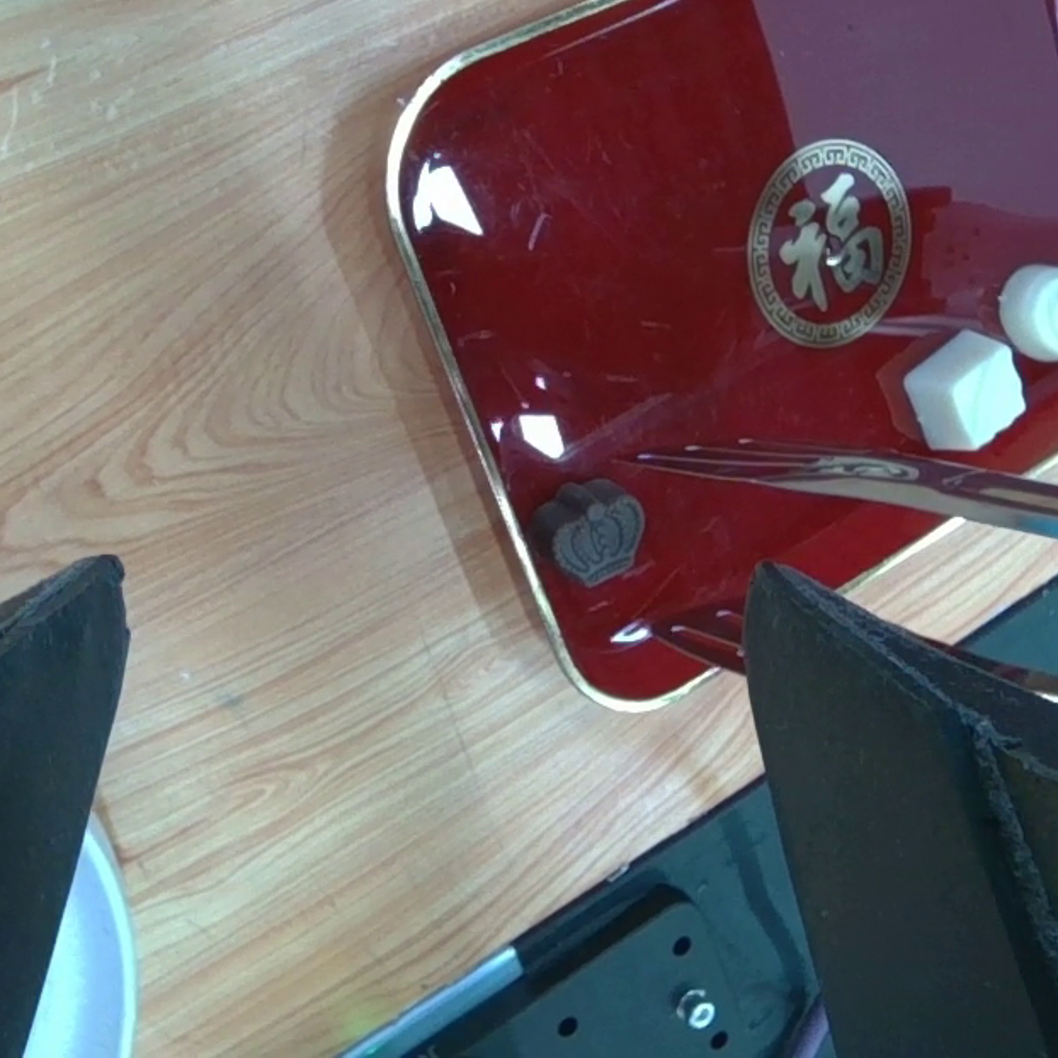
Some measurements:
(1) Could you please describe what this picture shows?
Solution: A wrist or gripper camera view shows dark gripper fingers and shiny metal prongs near a glossy tray with a gold rim, which holds a dark crown-shaped piece and some white pieces on a wood-grain surface.
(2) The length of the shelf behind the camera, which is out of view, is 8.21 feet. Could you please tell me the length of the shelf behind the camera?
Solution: 8.21 feet
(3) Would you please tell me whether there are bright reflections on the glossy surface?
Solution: Yes, several bright reflections.
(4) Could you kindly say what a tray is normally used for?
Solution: Holding, serving or carrying items.
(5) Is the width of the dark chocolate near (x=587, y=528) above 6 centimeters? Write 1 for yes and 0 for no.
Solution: 0
